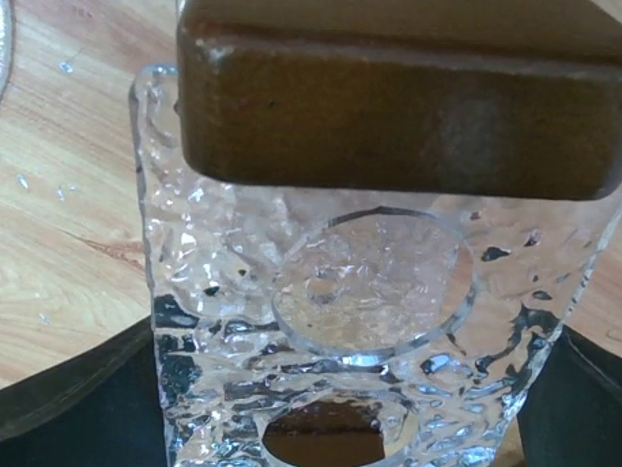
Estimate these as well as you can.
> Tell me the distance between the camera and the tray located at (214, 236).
8 cm
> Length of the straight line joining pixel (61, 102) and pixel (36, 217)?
4 cm
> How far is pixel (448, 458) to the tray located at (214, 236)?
7 cm
